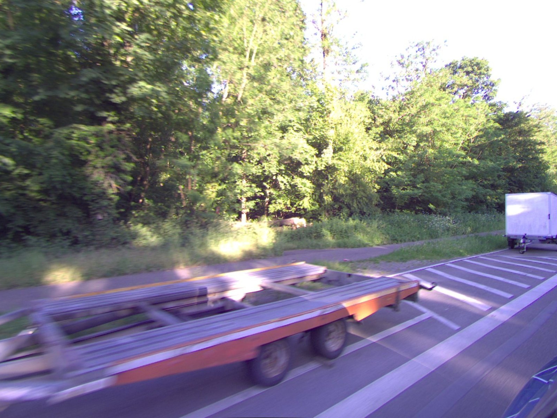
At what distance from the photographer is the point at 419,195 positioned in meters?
23.1

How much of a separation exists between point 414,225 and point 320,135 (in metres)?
7.06

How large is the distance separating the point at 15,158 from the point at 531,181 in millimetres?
42159

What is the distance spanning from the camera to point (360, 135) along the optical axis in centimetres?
2089

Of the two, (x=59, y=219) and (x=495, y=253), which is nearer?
(x=59, y=219)

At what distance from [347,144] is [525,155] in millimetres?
23247

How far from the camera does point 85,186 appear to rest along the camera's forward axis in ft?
31.5

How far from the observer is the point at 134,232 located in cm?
1098

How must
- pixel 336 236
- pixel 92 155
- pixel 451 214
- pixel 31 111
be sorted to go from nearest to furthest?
pixel 92 155
pixel 31 111
pixel 336 236
pixel 451 214

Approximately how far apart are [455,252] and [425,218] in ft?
27.7

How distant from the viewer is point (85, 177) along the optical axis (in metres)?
9.73

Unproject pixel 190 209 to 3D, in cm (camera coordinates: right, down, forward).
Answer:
(-332, 1, 1295)

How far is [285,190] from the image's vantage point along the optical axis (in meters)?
21.5

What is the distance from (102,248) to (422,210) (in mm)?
19825

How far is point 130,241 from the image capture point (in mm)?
10677

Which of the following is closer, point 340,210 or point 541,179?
point 340,210

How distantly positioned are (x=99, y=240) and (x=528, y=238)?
654 inches

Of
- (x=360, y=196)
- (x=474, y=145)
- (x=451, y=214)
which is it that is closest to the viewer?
(x=360, y=196)

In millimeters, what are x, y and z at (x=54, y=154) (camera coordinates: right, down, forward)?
(-5598, -1315, 8443)

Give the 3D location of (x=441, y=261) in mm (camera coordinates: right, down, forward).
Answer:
(4635, 1427, 10021)

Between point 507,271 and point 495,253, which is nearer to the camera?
point 507,271

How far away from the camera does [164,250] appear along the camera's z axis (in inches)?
374

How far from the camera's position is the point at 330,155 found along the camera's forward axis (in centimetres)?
2036
